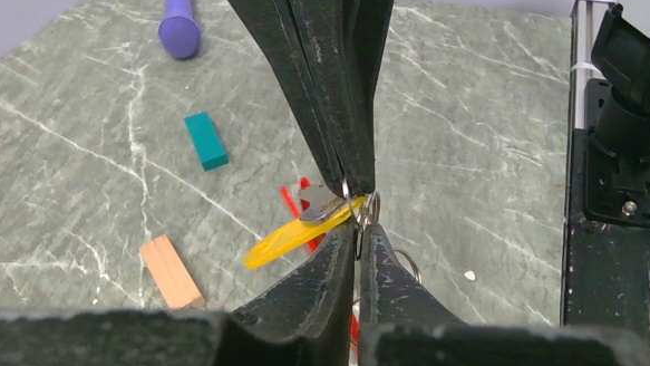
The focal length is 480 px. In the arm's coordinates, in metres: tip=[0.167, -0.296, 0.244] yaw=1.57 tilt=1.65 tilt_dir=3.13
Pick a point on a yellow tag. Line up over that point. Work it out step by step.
Yellow tag: pixel (293, 238)
Going straight down, the gripper lands at: (360, 231)
Offset right in the image: about -0.020 m
Offset up in the image: about -0.004 m
Image right, in the arm's axes = (cos(yaw), sin(yaw)) = (cos(1.57), sin(1.57)) = (0.001, 1.000)
Image up, in the arm's axes = (-sin(yaw), cos(yaw)) = (-1.000, 0.001)
Move = offset right * image right + offset up * image up = -0.020 * (0.001, 1.000) + (-0.004) * (-1.000, 0.001) = (0.004, -0.020) m
Goal = tip + move = (0.167, -0.296) + (0.004, -0.020) = (0.171, -0.316) m
Length of the move = sqrt(0.004^2 + (-0.020)^2) = 0.02040 m
Already lined up (within 0.02 m)? 0.02040 >= 0.02, so no
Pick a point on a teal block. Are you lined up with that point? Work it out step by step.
Teal block: pixel (204, 141)
Going straight down, the gripper lands at: (360, 231)
Offset right in the image: about -0.181 m
Offset up in the image: about 0.273 m
Image right, in the arm's axes = (cos(yaw), sin(yaw)) = (cos(1.57), sin(1.57)) = (0.001, 1.000)
Image up, in the arm's axes = (-sin(yaw), cos(yaw)) = (-1.000, 0.001)
Move = offset right * image right + offset up * image up = -0.181 * (0.001, 1.000) + 0.273 * (-1.000, 0.001) = (-0.273, -0.181) m
Goal = tip + move = (0.167, -0.296) + (-0.273, -0.181) = (-0.106, -0.477) m
Length of the move = sqrt((-0.273)^2 + (-0.181)^2) = 0.328 m
Lined up (within 0.02 m)? 0.328 >= 0.02, so no
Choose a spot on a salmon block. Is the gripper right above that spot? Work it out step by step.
Salmon block: pixel (173, 271)
Going straight down, the gripper lands at: (360, 231)
Offset right in the image: about -0.170 m
Offset up in the image: about 0.122 m (measured in the arm's xy plane; from this camera angle, the point appears below the landing spot)
Image right, in the arm's axes = (cos(yaw), sin(yaw)) = (cos(1.57), sin(1.57)) = (0.001, 1.000)
Image up, in the arm's axes = (-sin(yaw), cos(yaw)) = (-1.000, 0.001)
Move = offset right * image right + offset up * image up = -0.170 * (0.001, 1.000) + 0.122 * (-1.000, 0.001) = (-0.122, -0.170) m
Goal = tip + move = (0.167, -0.296) + (-0.122, -0.170) = (0.045, -0.466) m
Length of the move = sqrt((-0.122)^2 + (-0.170)^2) = 0.209 m
Lined up (within 0.02 m)? 0.209 >= 0.02, so no
